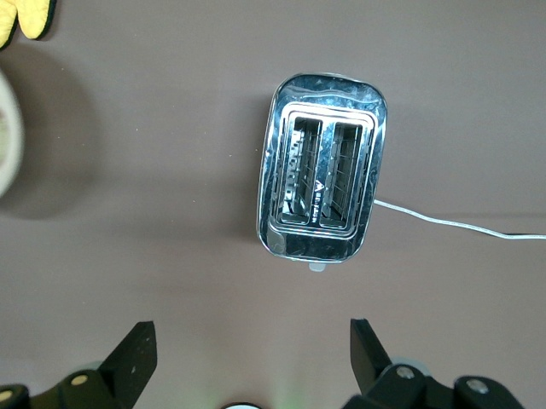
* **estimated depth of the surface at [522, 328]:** 679 millimeters.
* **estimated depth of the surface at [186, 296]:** 658 millimeters.
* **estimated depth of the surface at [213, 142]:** 597 millimeters.
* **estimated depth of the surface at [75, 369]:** 688 millimeters.
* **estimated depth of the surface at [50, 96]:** 578 millimeters.
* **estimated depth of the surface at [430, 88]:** 582 millimeters.
